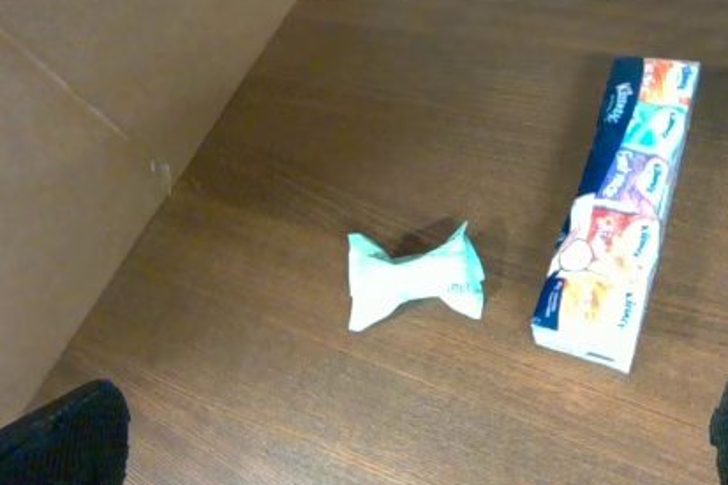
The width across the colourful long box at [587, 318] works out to 6.8 centimeters.
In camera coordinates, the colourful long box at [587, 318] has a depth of 40.6 centimeters.
